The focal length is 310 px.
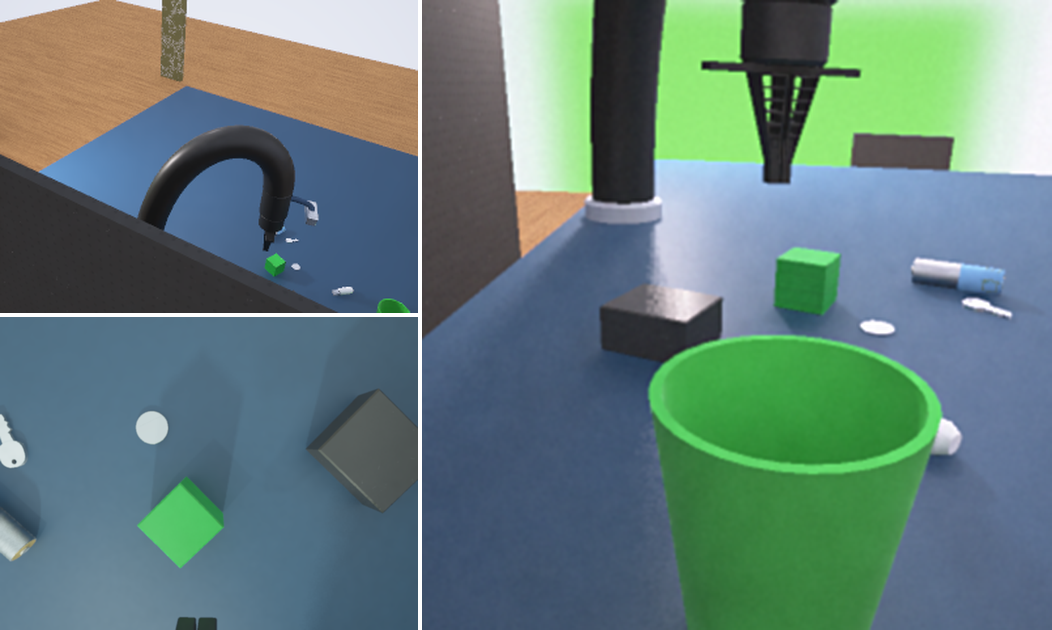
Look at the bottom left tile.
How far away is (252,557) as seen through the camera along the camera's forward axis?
223 millimetres

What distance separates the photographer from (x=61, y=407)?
21.6cm

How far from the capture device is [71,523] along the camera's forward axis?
22.5cm

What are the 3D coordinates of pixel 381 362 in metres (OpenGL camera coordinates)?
(0.117, 0.075, -0.207)

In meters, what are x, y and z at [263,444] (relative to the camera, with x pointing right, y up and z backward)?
(0.038, 0.020, -0.215)

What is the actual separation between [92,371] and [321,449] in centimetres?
16.2

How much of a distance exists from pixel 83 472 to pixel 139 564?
7.9 cm

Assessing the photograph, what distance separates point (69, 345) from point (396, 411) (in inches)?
8.54

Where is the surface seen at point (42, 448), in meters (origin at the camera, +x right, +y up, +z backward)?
(-0.120, 0.018, -0.220)

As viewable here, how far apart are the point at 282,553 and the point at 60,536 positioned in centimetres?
16.4

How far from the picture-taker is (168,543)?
0.608 feet

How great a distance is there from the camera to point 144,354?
0.211m

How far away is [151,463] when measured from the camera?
218 mm

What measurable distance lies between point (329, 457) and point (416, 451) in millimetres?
53

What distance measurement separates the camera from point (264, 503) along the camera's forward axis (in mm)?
219

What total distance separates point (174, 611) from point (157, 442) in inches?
5.01

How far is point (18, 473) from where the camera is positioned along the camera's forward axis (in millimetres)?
222

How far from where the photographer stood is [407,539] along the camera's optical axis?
21.9 centimetres
